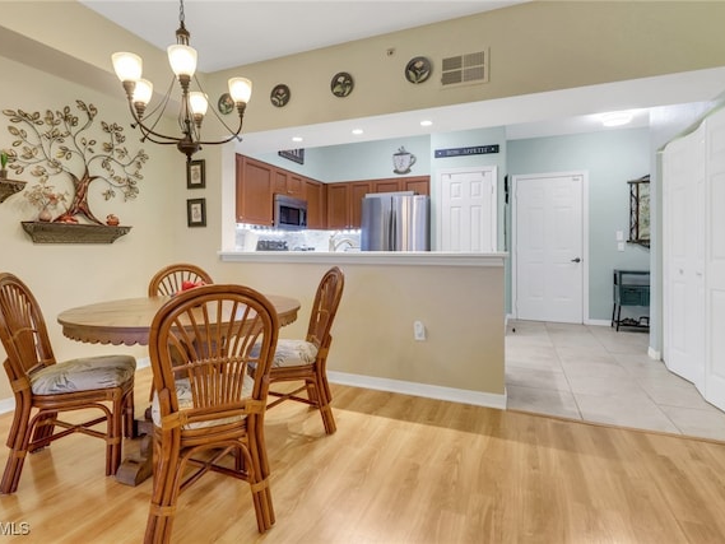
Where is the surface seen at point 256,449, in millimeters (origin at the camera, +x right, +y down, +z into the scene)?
(-413, 688, 1471)

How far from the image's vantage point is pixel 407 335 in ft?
9.72

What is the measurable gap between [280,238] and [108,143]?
2.64 meters

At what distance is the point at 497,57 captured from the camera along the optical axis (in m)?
2.71

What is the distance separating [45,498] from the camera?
1614 mm

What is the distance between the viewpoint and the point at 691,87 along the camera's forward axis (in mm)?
2575

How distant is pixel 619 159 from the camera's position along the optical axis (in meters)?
5.53

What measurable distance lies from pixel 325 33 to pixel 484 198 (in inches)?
114

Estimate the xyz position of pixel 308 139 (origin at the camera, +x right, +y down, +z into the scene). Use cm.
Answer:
(-52, -128, 368)

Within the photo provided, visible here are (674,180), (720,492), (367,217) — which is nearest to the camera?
(720,492)

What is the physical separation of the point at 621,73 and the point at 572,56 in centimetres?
31

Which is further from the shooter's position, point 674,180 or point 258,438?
point 674,180

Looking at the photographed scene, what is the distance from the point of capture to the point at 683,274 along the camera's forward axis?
3260 millimetres

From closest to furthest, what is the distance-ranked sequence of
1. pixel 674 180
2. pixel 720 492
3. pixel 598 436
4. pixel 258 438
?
pixel 258 438, pixel 720 492, pixel 598 436, pixel 674 180

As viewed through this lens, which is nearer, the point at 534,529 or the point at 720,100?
the point at 534,529

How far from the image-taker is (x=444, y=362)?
112 inches

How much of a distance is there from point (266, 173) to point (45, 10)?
2.42 m

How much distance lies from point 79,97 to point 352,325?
2.82 meters

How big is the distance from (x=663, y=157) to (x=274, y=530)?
430 cm

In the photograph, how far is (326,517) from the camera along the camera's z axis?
1550mm

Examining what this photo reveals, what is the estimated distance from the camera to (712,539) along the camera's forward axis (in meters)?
1.48

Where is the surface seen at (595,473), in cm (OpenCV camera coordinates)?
(113, 98, 190)
